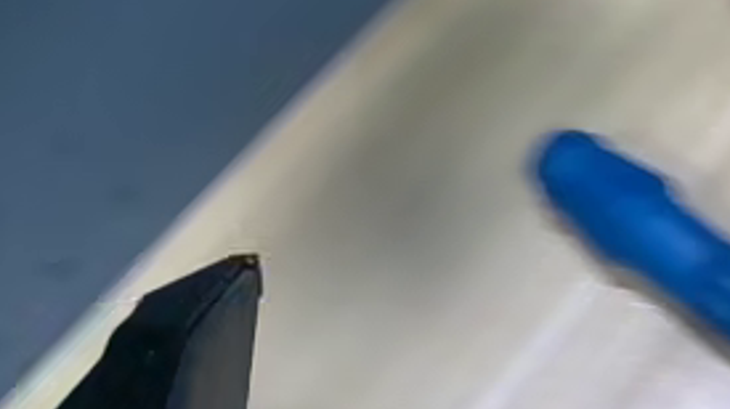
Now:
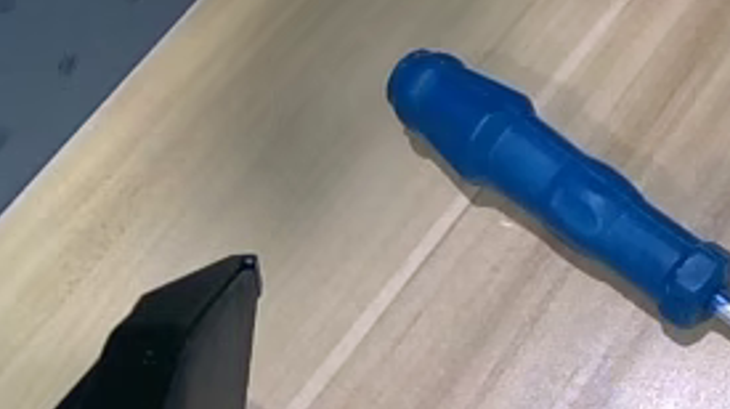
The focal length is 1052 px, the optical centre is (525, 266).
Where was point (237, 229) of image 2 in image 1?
[365, 297]
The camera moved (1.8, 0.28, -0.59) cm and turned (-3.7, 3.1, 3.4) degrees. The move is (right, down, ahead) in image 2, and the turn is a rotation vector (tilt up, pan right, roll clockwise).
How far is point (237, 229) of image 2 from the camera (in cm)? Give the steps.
Same point in image 1: (365, 297)
Lens distortion: small
Corrected for the turn = (365, 297) rotated by (3.7, -3.1, -3.4) degrees = (306, 240)
Parallax in x = 306 - 237 = 69 px
Pixels from centre = 306 - 525 = -219 px
Depth = (focal length · move right - pixels from centre · move ahead) / parallax = (1052 · 1.8 - (-219) · (-0.59)) / 69 = (1893.6 - 129.21) / 69 = 1764.39 / 69 = 25.6 cm
